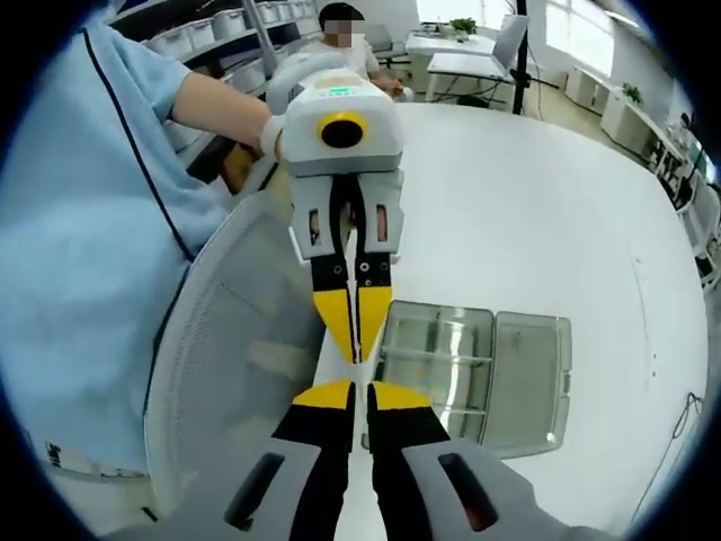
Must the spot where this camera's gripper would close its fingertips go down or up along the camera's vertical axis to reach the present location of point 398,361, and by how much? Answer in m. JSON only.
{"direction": "down", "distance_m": 0.038}

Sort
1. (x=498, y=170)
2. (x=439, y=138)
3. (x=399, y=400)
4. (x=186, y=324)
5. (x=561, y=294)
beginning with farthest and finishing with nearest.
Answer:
(x=439, y=138)
(x=498, y=170)
(x=561, y=294)
(x=186, y=324)
(x=399, y=400)

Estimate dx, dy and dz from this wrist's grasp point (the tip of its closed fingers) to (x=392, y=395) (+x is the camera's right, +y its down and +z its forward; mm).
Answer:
(9, -11, -34)

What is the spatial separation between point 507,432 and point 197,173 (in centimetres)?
158.1

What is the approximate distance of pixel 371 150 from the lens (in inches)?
5.01

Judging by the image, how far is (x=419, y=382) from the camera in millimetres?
247

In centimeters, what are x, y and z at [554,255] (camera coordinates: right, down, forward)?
(29.9, -3.1, 27.8)

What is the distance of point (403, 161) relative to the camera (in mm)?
424

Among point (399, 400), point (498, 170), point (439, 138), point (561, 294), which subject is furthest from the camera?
point (439, 138)

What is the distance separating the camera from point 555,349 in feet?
0.662

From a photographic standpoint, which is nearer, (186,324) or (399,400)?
(399,400)

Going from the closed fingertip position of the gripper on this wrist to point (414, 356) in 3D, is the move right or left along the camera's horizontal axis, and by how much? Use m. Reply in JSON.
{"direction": "right", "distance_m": 0.058}

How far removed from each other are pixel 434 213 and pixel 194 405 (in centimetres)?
41.9

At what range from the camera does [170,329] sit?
0.580ft

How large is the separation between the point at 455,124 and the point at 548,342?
0.522 meters

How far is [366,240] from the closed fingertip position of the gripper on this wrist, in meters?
0.087

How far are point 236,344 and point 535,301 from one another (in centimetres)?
39.2

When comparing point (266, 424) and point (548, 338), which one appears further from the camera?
point (266, 424)

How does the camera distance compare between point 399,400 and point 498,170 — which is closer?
point 399,400

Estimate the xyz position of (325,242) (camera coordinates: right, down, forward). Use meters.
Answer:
(-0.023, -0.020, 0.147)

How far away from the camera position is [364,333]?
14.0cm

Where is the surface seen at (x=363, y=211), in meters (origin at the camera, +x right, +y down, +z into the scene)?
(0.001, -0.043, 0.155)

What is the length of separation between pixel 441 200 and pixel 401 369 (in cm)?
26.8

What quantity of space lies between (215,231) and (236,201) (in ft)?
5.165

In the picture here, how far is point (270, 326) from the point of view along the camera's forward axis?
300 mm

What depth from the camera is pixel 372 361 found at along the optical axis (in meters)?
0.271

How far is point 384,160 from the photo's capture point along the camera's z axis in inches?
5.47
